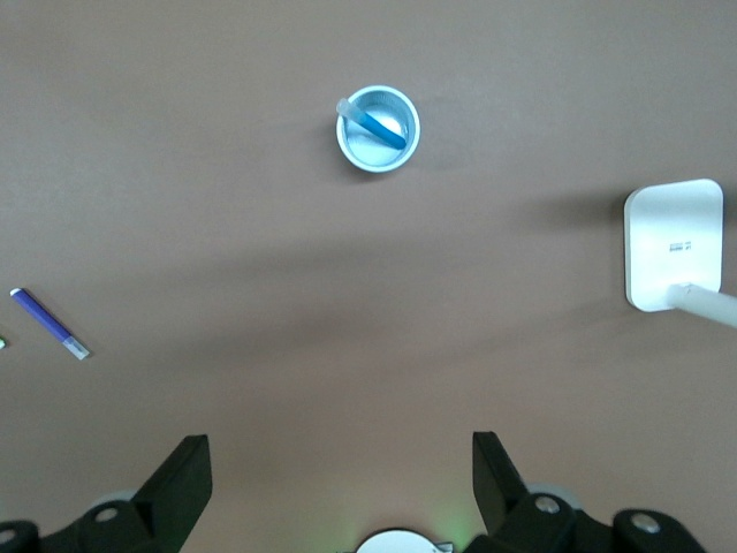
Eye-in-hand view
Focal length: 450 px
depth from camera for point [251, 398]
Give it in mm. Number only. 658
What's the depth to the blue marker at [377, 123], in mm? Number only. 519
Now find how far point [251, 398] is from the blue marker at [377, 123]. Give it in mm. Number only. 425
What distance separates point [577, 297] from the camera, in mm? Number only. 618
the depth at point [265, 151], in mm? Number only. 578
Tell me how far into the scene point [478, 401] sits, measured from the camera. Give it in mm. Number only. 656
